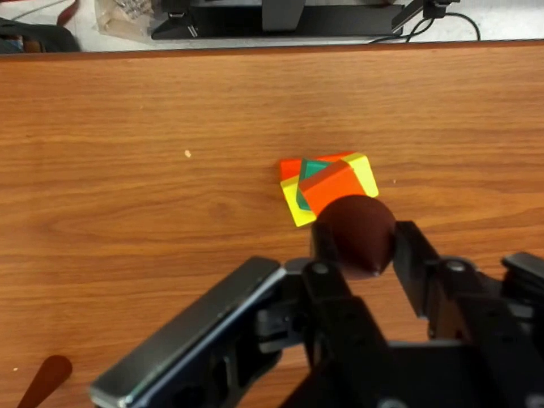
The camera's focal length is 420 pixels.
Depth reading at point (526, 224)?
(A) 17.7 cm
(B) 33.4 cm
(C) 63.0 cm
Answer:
(B)
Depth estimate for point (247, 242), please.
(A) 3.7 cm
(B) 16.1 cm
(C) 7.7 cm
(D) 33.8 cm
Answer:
(D)
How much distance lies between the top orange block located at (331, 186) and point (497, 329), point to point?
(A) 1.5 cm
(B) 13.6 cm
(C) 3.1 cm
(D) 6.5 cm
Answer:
(B)
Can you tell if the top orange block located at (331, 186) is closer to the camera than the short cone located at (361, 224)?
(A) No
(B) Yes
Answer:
(A)
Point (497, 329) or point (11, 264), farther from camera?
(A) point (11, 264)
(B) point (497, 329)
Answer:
(A)
